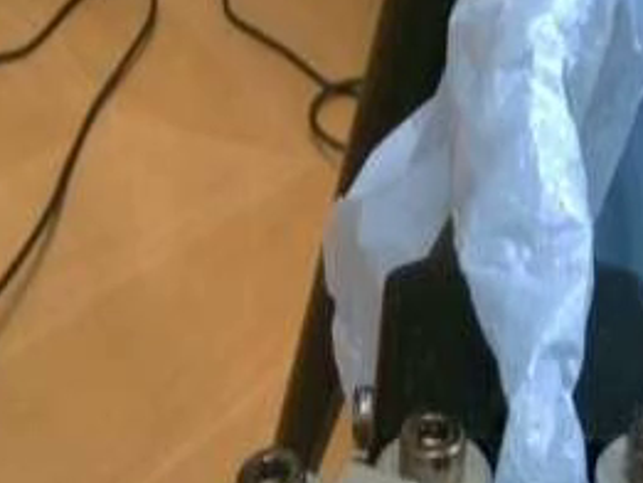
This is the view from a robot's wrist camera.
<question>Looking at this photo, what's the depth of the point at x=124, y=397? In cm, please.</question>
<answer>Estimated at 66.2 cm.</answer>
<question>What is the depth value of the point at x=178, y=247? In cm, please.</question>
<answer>I'd say 75.4 cm.</answer>
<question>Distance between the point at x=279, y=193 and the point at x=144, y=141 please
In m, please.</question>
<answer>approx 0.137 m</answer>
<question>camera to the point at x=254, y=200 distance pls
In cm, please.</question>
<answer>I'd estimate 80.2 cm.</answer>
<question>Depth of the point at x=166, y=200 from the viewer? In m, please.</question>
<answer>The depth is 0.782 m.</answer>
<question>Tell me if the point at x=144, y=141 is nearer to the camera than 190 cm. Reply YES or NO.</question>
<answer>YES</answer>
